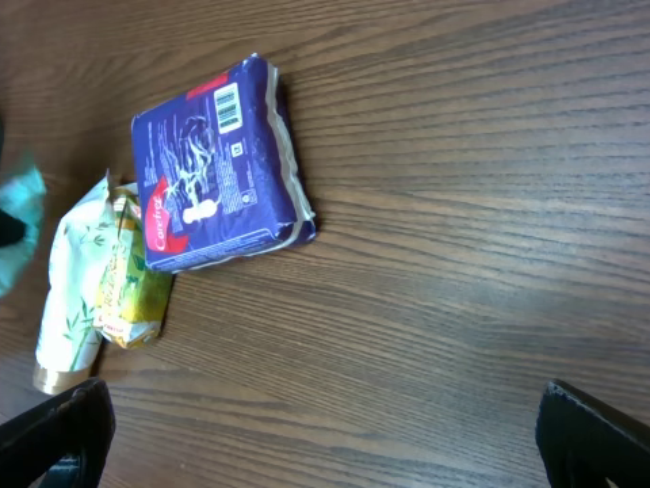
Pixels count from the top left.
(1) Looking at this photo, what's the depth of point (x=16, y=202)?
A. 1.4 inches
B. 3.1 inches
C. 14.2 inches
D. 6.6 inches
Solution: C
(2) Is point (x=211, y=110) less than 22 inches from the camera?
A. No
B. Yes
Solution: B
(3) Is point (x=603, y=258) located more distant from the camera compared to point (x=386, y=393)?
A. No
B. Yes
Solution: A
